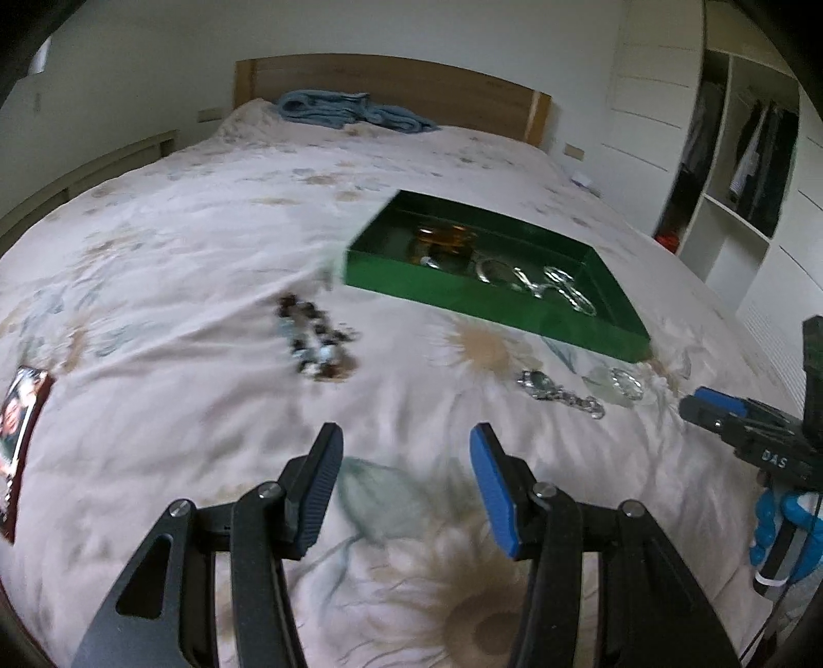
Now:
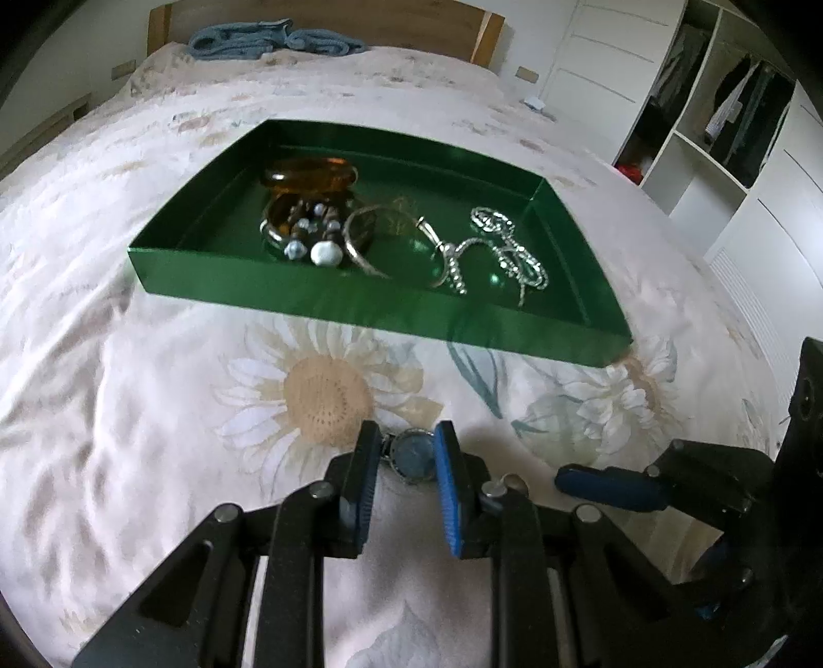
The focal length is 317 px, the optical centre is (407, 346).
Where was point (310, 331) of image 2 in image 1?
[465, 318]
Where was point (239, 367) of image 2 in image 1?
[431, 327]
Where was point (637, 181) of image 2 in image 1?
[673, 249]
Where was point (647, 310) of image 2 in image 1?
[668, 336]
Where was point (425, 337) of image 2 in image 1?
[528, 332]
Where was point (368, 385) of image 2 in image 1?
[505, 345]
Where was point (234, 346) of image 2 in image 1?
[423, 317]
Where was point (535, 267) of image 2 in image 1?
[587, 304]
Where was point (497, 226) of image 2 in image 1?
[561, 279]
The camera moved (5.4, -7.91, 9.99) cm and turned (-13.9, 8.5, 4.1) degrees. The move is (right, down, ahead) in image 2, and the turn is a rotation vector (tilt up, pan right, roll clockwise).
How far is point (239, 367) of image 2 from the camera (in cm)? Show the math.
Match in image 1: (431, 327)
Lens distortion: too large to triangulate
Depth by eye ≈ 12.7 cm
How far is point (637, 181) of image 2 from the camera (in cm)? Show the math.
Match in image 1: (673, 249)
Lens distortion: too large to triangulate
Depth by eye ≈ 118.0 cm
